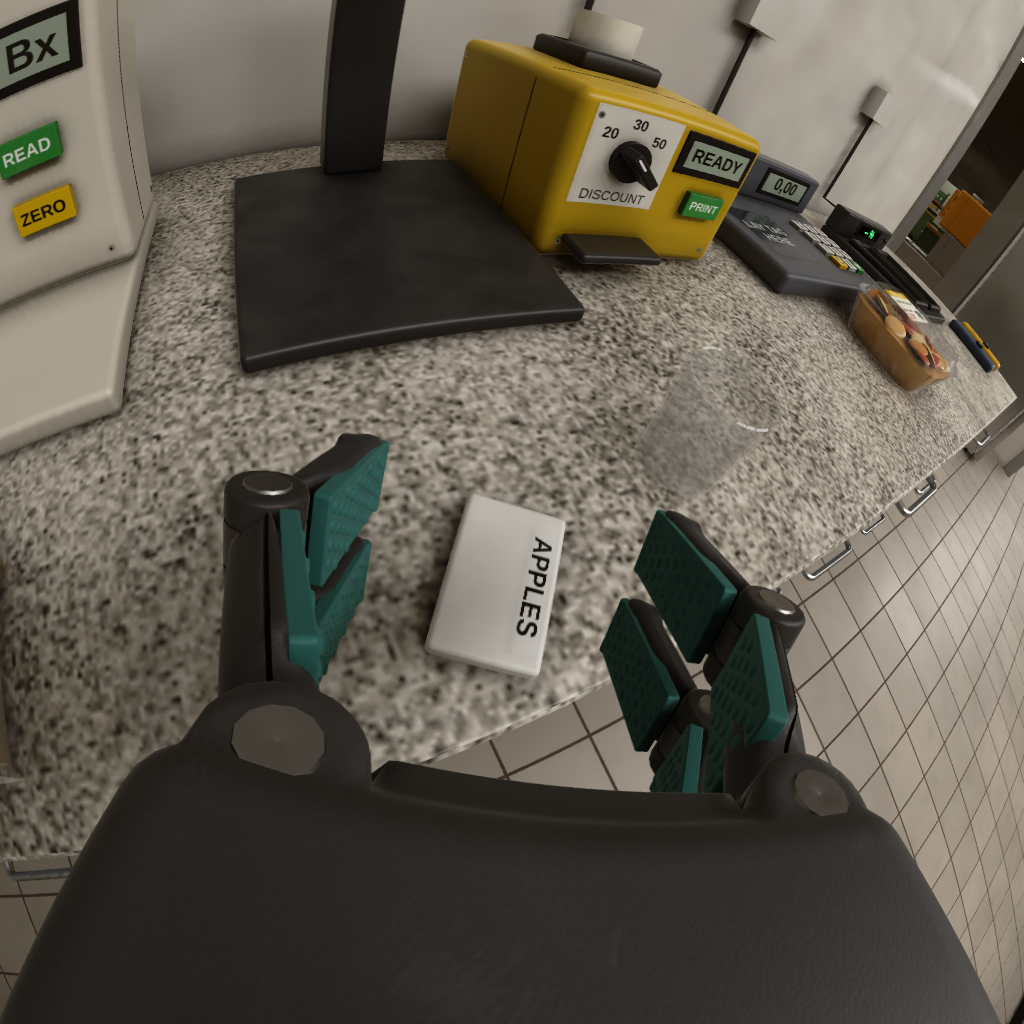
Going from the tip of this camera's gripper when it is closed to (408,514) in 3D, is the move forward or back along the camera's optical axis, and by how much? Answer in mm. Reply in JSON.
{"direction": "forward", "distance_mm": 107}

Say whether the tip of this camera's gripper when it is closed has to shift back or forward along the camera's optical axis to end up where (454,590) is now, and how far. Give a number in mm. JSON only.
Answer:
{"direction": "forward", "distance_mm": 80}

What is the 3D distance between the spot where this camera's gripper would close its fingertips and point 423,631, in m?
0.095

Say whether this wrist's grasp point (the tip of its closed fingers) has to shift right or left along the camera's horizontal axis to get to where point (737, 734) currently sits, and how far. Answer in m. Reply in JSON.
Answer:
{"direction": "right", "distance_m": 0.036}

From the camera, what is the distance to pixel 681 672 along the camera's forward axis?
0.375ft

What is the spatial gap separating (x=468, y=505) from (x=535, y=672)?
3.30 inches

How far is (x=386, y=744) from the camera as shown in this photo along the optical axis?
0.589 feet

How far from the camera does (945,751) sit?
111.1 centimetres

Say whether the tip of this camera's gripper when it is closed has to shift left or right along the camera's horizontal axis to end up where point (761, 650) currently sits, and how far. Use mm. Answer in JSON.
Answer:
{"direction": "right", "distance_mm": 44}

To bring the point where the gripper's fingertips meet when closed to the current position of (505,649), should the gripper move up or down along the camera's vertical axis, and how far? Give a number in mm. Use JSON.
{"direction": "down", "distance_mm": 40}

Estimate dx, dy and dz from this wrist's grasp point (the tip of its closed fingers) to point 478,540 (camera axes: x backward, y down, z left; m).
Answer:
(-0.095, -0.004, 0.014)

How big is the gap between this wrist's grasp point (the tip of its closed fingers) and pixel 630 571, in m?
0.135

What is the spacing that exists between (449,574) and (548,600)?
1.79 inches

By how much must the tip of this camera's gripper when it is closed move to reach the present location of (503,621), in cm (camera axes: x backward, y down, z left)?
(-7.8, 3.0, 0.2)

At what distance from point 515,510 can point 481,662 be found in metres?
0.076

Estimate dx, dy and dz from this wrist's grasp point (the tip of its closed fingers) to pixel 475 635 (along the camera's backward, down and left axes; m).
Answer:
(-0.072, 0.034, 0.014)

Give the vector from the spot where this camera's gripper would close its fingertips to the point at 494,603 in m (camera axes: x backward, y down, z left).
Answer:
(-0.081, 0.022, 0.006)

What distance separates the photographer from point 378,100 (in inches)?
12.81

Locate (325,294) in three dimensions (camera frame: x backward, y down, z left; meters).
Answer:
(-0.282, -0.142, 0.122)

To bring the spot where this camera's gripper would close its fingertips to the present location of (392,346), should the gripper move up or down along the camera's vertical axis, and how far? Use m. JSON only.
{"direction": "up", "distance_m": 0.122}
